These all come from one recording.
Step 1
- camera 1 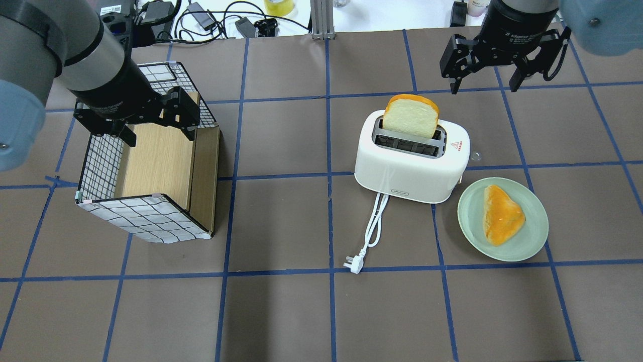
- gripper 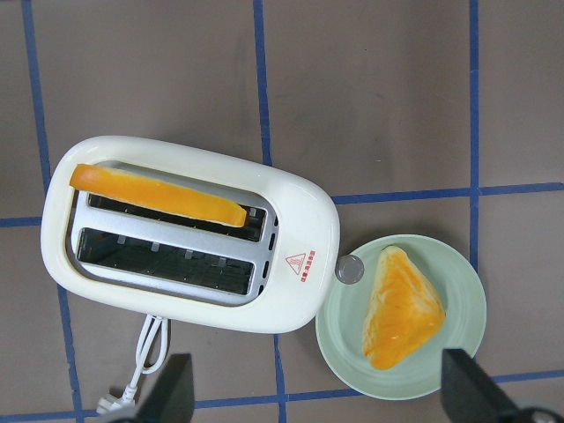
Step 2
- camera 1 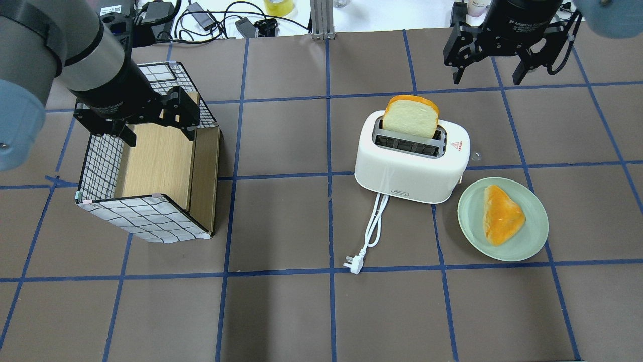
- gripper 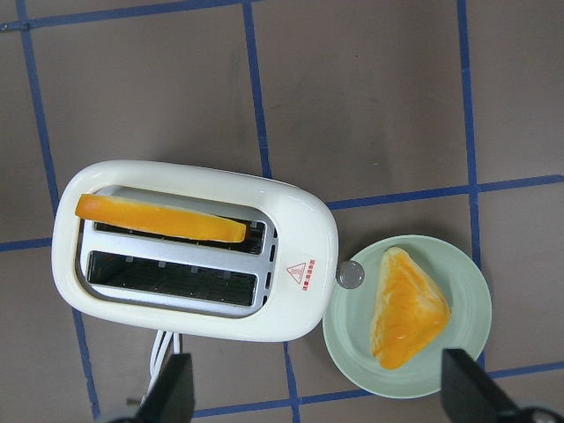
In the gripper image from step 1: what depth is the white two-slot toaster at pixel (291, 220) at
30.6 cm
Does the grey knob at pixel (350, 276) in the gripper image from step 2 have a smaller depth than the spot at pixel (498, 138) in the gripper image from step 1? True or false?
true
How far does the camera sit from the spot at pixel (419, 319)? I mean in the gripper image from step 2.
44.7 cm
